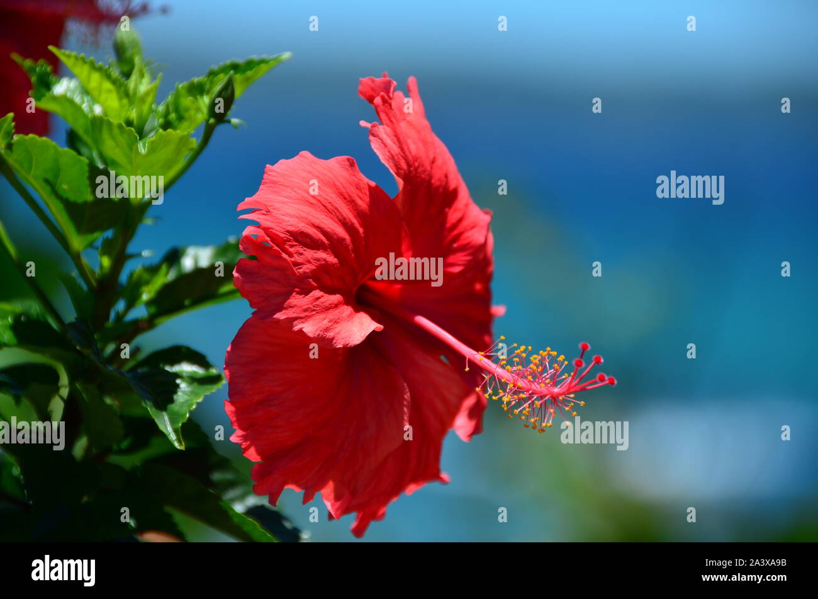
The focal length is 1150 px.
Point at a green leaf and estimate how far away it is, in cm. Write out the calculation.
Position in the image: (199, 503)
Edges: (142, 470), (275, 541)
Apparent span = √((275 - 142)² + (541 - 470)²) = 151 px
Actual span ≈ 4.3 cm
Depth = focal length × actual span / apparent span = 1150 × 4.3 / 151 = 32.7 cm
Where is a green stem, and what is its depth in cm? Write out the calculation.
Position in the image: (131, 231)
Edges: (94, 322), (210, 119)
Apparent span = √((210 - 94)² + (322 - 119)²) = 234 px
Actual span ≈ 6.9 cm
Depth = focal length × actual span / apparent span = 1150 × 6.9 / 234 = 33.9 cm
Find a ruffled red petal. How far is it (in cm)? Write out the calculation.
Position in the image: (340, 415)
Edges: (229, 393), (443, 437)
Apparent span = √((443 - 229)² + (437 - 393)²) = 218 px
Actual span ≈ 6.3 cm
Depth = focal length × actual span / apparent span = 1150 × 6.3 / 218 = 33.2 cm
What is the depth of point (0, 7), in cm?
43.7
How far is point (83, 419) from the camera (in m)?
0.328
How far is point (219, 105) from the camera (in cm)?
31.5
